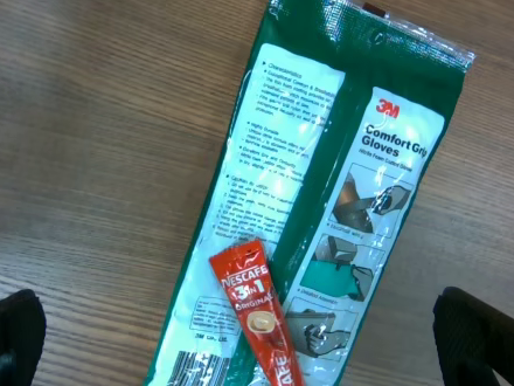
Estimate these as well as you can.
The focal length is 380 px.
[request] Tell me the distance between the camera and the package at pixel (353, 80). A rough figure will do.
[reply] About 22 centimeters
[request] Please find the distance between the red packet and the gripper's fingertips. A rough figure will do.
[reply] About 14 centimeters
[request] Report the horizontal and vertical correction that brings the gripper in line with the package at pixel (353, 80). A rough figure will do.
[reply] Right by 7 centimeters, then up by 3 centimeters
